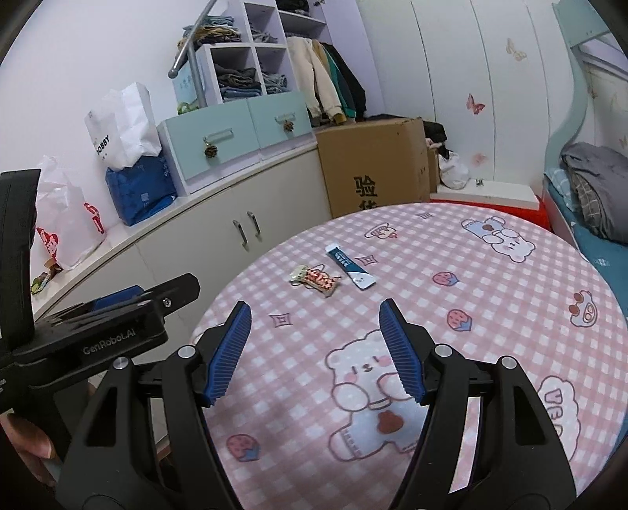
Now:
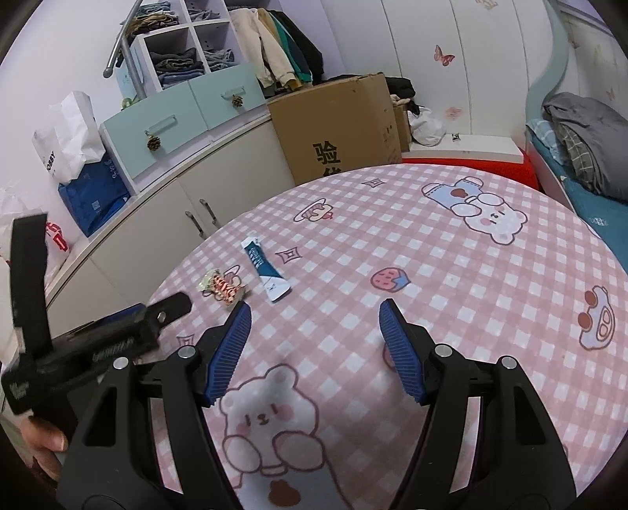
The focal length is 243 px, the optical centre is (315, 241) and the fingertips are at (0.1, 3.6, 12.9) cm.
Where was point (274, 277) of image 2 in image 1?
[362, 273]
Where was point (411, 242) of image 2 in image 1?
[457, 257]
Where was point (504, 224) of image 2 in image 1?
[519, 249]
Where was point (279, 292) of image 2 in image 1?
[367, 283]
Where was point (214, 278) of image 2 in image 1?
[307, 271]
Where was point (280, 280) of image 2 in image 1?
[367, 275]
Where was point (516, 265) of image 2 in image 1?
[526, 275]
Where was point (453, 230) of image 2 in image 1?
[484, 251]
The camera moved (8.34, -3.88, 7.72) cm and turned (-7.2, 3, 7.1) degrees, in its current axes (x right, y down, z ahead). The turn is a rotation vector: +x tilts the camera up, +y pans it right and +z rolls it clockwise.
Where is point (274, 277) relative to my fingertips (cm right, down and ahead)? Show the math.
Match in image 1: (362, 273)
Lens distortion: small
Without the rotation = (362, 273) rotated by (7.2, -3, -7.1) degrees = (350, 237)
Parallax in x = 350 - 274 = 76 px
Pixels from centre = 350 - 315 = 35 px
Depth = (focal length × move right - pixels from centre × move ahead) / parallax = (243 × 8.34 - 35 × 7.72) / 76 = (2026.62 - 270.2) / 76 = 1756.42 / 76 = 23.1 cm
Right of the camera = (x - centre x) × depth / focal length = (274 - 315) × 23.1 / 243 = -3.9 cm
Down from the camera = (y - centre y) × depth / focal length = (277 - 241) × 23.1 / 243 = 3.4 cm
Offset = (right, down, depth) - fingertips = (-3.9, 3.4, 23.1) - (0.1, 3.6, 12.9) = (-4.0, -0.2, 10.2) cm
If I closed now, would that point be between the fingertips? no
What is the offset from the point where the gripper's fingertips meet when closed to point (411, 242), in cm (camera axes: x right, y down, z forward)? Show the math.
Match in image 1: (457, 257)
Lens distortion: large, but it mostly cancels out here
Without the rotation = (457, 257) rotated by (7.2, -3, -7.1) degrees = (440, 210)
Parallax in y = 210 - 242 = -32 px
Pixels from centre = 210 - 241 = -31 px
Depth = (focal length × move down - pixels from centre × move ahead) / parallax = (243 × (-3.88) - (-31) × 7.72) / (-32) = (-942.84 - (-239.32)) / (-32) = -703.52 / (-32) = 22.0 cm
Right of the camera ≈ 9.2 cm
Down from the camera ≈ 0.1 cm
Offset = (right, down, depth) - fingertips = (9.2, 0.1, 22.0) - (0.1, 3.6, 12.9) = (9.1, -3.5, 9.1) cm
If I closed now, would that point be between the fingertips? no
